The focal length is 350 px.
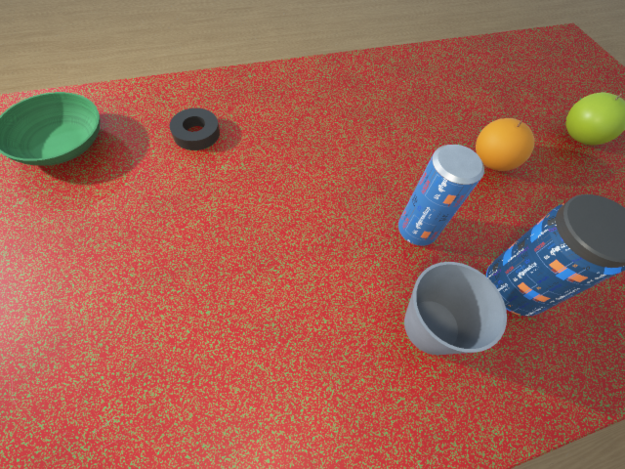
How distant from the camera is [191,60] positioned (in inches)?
68.92

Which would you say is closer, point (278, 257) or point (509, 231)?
point (278, 257)

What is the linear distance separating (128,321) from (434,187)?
35.6cm

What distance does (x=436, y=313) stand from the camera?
410mm

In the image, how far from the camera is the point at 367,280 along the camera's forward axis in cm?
42.9

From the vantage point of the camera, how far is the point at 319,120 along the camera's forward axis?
56.5 cm

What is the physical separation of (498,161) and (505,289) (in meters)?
0.196

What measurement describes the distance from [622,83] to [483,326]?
64.5cm

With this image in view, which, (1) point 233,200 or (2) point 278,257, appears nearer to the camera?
(2) point 278,257

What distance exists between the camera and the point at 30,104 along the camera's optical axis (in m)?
0.498

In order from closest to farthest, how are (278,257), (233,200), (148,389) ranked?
1. (148,389)
2. (278,257)
3. (233,200)

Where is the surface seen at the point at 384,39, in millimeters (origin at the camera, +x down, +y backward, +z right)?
(-1076, -1958, 396)

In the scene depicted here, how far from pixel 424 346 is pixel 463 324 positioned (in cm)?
6.0

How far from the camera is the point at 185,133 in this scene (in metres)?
0.505

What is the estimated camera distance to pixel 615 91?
66.0 cm

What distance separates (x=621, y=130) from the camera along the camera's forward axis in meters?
0.532

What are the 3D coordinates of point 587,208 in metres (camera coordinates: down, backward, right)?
(-0.024, -0.323, 0.250)

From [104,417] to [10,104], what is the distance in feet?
1.621

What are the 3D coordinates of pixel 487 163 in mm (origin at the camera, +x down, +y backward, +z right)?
(-102, -513, 253)

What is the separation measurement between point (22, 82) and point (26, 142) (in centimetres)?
152.0

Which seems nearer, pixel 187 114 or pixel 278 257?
pixel 278 257

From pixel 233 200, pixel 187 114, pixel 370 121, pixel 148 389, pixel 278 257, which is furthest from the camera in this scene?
pixel 370 121

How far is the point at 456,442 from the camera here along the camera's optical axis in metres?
0.348
